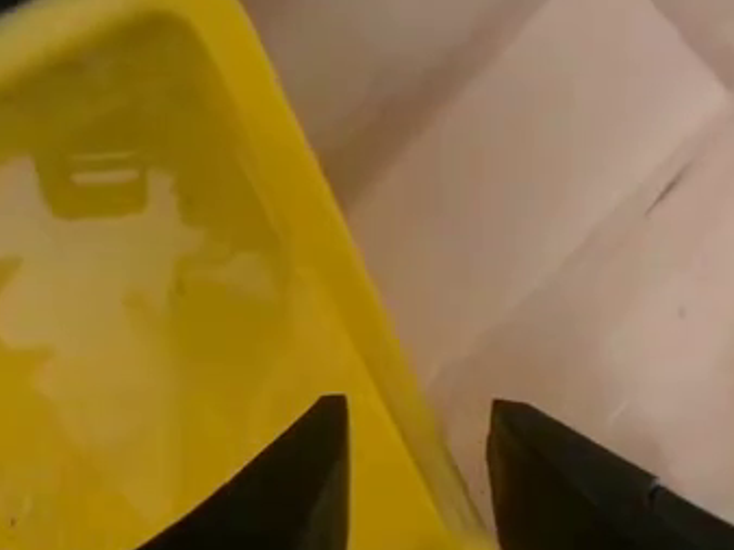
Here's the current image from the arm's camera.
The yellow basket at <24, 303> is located 74 millimetres from the end effector's fingertips.
